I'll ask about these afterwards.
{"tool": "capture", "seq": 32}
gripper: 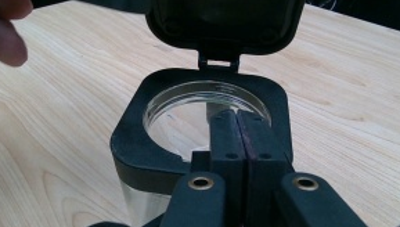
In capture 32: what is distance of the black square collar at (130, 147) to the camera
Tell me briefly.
Approximately 4.7 inches.
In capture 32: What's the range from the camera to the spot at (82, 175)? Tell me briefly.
Somewhere near 8.4 inches.
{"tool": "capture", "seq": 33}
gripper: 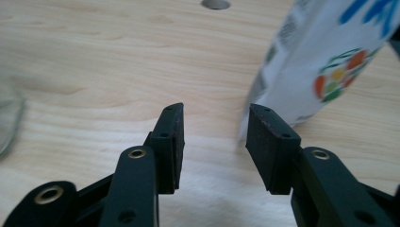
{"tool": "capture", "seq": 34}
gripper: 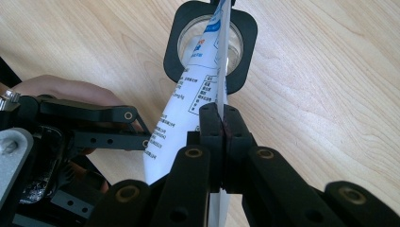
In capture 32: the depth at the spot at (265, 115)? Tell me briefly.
5.1 inches.
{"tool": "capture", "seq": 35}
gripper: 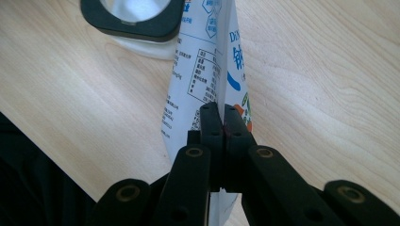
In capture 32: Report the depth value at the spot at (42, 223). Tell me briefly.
Looks like 7.2 inches.
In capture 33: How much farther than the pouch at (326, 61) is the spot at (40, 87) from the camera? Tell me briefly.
Approximately 3.2 inches.
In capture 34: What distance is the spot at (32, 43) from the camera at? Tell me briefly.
10.4 inches from the camera.
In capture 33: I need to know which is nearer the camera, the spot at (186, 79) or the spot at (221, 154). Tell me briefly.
Going with the spot at (221, 154).
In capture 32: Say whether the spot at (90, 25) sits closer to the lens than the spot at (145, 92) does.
Nope
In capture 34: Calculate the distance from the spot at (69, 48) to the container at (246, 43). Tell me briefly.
I'd say 8.9 inches.
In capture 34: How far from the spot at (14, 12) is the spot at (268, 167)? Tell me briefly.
Looks like 14.1 inches.
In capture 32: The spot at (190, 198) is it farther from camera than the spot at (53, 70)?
Nope
